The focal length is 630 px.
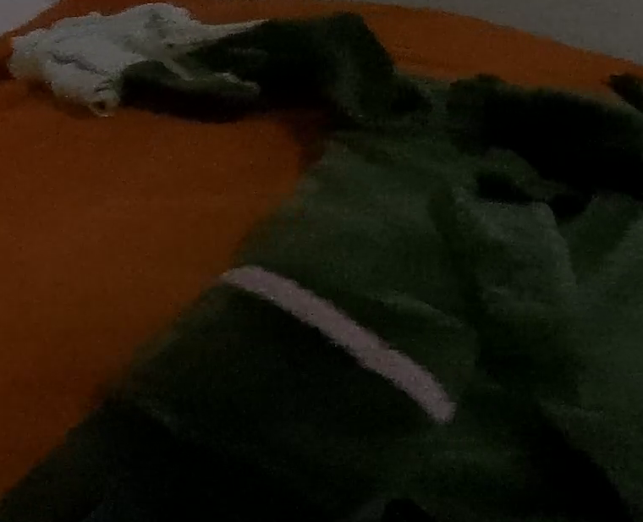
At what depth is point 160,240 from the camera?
368 mm

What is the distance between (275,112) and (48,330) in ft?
1.21

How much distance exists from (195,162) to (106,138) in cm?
10.5

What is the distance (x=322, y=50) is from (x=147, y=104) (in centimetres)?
18.3

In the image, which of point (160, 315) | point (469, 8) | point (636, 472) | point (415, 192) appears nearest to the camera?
point (636, 472)

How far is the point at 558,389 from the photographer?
259 millimetres

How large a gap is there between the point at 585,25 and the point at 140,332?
124.2 centimetres

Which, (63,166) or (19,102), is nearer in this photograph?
(63,166)

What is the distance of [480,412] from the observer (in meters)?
0.25

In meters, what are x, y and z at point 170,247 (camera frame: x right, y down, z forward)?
(-0.088, -0.009, 0.363)

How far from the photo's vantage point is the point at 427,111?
0.54 m

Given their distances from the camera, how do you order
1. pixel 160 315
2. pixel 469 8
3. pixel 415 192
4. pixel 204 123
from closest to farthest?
pixel 160 315 < pixel 415 192 < pixel 204 123 < pixel 469 8

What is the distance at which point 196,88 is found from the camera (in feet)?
1.98

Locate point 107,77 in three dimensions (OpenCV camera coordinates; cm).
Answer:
(-21.9, -19.9, 61.9)

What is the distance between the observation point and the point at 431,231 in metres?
0.35

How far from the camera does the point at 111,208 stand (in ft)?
1.33

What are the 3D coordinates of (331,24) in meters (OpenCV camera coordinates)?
(0.013, -0.232, 0.588)

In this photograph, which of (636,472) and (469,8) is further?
(469,8)

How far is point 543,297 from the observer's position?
0.30 meters

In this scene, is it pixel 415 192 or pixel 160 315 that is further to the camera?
pixel 415 192

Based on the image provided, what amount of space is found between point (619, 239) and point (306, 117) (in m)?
0.31

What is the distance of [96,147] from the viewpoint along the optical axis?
50.8 centimetres

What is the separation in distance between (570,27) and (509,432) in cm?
121.0
